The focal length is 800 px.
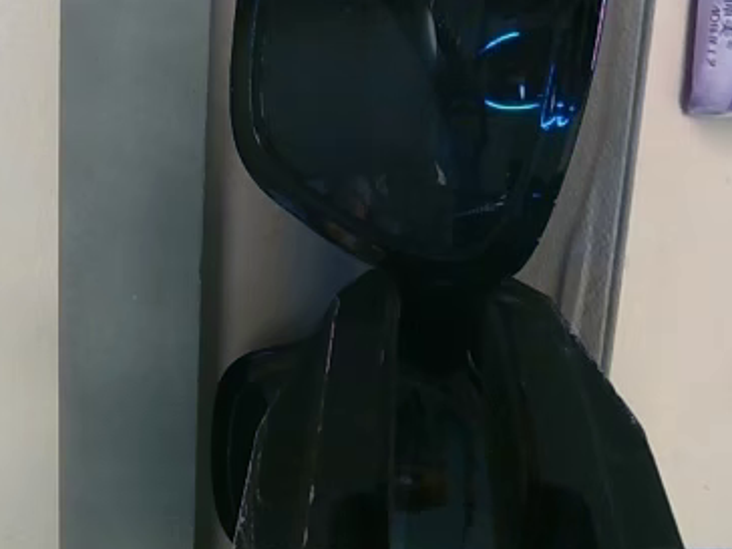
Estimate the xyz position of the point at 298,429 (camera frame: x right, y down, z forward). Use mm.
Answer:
(-7, 16, 87)

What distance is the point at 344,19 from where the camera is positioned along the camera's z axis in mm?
107

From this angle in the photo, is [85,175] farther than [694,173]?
No

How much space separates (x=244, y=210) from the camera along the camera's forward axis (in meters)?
0.15

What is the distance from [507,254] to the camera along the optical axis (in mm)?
108

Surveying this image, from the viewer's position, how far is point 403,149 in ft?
0.36

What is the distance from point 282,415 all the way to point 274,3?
0.187 feet

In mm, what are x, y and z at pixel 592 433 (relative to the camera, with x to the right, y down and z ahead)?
(24, 16, 85)

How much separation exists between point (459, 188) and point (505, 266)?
0.041 ft

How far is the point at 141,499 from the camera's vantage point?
133mm

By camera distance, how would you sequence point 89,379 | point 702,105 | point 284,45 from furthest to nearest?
point 702,105 → point 89,379 → point 284,45

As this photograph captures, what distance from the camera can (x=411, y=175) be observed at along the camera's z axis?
4.33 inches

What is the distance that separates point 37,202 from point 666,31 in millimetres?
142

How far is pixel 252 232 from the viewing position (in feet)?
0.51

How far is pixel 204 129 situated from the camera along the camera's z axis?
0.402 feet

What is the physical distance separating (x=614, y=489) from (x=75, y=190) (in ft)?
0.30

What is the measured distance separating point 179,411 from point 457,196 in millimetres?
59

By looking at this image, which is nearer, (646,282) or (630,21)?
(630,21)

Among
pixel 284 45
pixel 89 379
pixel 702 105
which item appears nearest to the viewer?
pixel 284 45

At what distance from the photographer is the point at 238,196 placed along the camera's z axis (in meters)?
0.15

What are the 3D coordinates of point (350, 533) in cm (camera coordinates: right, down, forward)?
(-0.1, 2.4, 7.6)

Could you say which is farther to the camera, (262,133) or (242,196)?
(242,196)

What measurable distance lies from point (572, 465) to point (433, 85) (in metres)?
0.05
